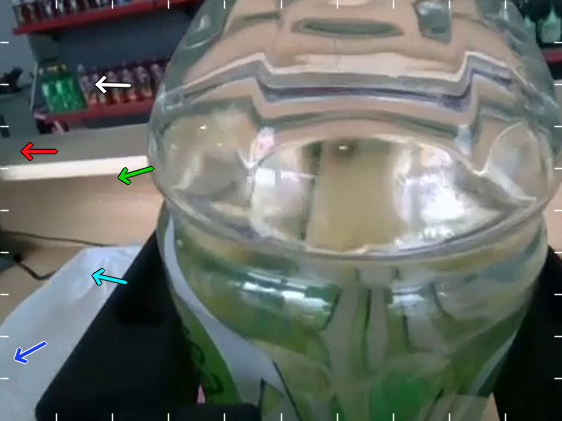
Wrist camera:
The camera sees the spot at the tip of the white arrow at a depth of 172.9cm.
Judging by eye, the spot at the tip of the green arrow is 63.2cm from the camera.
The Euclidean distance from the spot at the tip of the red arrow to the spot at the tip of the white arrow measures 125.5cm.
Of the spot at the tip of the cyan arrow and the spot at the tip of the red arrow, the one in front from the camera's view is the spot at the tip of the cyan arrow.
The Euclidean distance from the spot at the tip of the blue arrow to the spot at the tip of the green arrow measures 30.0cm.
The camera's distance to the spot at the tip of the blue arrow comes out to 37.8cm.
